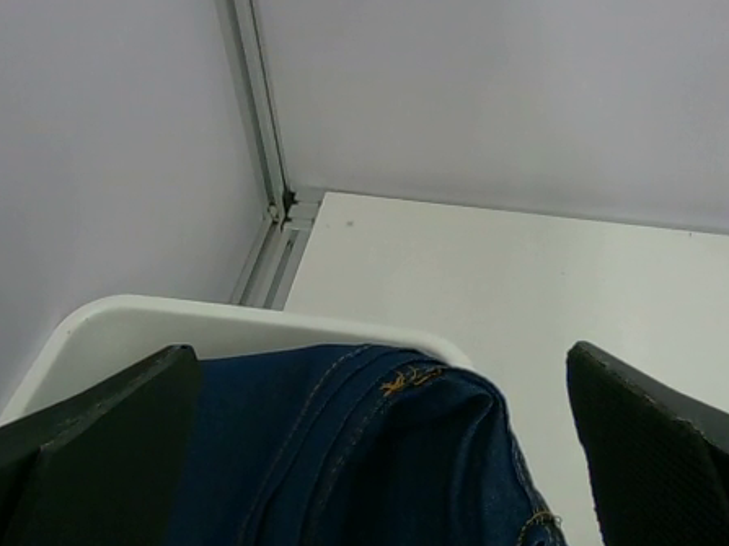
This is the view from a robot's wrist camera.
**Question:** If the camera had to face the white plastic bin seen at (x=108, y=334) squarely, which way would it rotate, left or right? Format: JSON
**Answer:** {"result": "left"}

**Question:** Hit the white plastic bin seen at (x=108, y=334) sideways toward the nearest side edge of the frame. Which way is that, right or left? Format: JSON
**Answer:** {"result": "left"}

